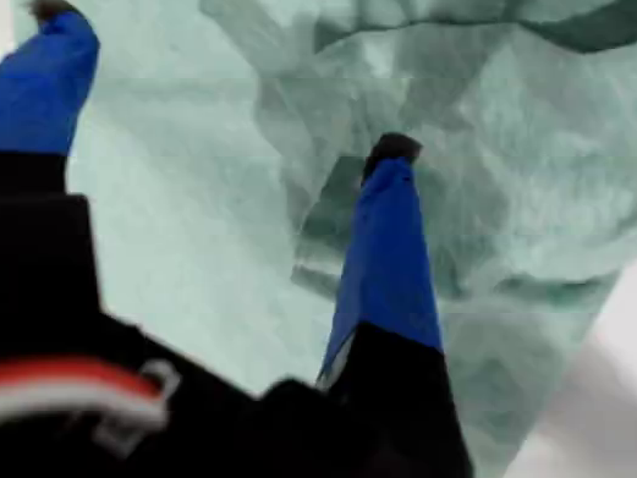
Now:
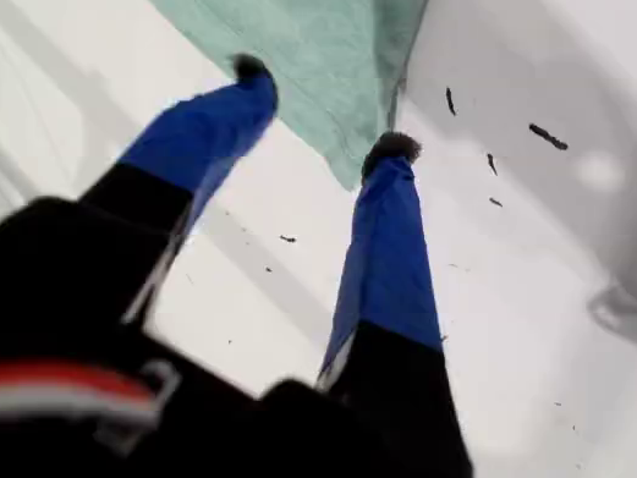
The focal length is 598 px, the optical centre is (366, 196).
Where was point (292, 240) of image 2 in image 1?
out of view
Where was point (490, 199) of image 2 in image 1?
out of view
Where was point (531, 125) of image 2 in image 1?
out of view
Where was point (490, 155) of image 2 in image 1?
out of view
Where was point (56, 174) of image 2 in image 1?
out of view
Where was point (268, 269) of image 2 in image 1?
out of view
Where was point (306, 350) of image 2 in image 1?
out of view
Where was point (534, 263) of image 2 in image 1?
out of view
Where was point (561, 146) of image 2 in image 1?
out of view
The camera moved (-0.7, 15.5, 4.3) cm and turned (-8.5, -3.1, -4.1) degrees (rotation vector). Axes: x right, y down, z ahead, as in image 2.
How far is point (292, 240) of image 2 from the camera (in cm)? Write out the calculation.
Same point in image 1: out of view, so can't triangulate
Estimated depth ≈ 30.3 cm
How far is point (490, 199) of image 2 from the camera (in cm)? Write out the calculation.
Same point in image 1: out of view, so can't triangulate
Estimated depth ≈ 23.1 cm
